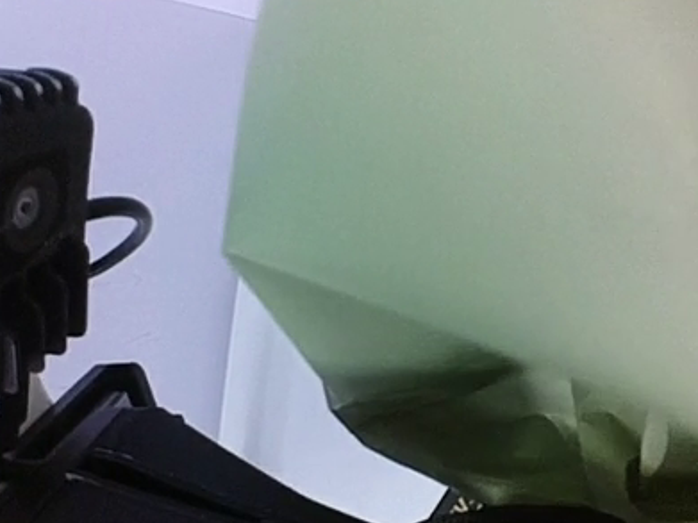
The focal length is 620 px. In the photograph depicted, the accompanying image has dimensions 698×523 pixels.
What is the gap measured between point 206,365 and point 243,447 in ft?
0.540

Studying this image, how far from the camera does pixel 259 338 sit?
0.560m

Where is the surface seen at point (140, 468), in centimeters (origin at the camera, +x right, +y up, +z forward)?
(-4.3, -4.2, 11.7)

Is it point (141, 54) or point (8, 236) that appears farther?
point (141, 54)

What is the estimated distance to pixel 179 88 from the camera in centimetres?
71.7

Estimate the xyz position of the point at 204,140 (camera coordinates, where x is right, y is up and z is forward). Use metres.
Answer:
(-0.175, 0.147, 0.723)

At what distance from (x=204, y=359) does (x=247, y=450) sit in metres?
0.179

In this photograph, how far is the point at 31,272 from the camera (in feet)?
0.353

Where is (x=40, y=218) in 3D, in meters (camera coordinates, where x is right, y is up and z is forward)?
(-0.059, 0.009, 0.107)

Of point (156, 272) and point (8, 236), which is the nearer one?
point (8, 236)

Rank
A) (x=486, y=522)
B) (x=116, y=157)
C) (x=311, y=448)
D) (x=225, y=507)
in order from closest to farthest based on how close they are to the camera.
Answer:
(x=486, y=522) < (x=225, y=507) < (x=311, y=448) < (x=116, y=157)

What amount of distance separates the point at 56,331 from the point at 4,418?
0.075 ft

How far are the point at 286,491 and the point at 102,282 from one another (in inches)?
23.76

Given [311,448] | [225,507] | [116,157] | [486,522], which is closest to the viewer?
[486,522]

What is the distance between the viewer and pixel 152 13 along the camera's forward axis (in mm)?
713

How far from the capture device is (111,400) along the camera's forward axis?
0.504ft

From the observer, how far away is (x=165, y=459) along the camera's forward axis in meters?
0.119

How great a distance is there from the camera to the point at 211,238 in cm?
71.4

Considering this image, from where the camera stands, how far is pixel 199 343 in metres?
0.695

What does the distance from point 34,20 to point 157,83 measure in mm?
181

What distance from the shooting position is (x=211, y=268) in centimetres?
71.0

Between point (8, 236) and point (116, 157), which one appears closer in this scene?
point (8, 236)

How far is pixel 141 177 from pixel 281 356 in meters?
0.332
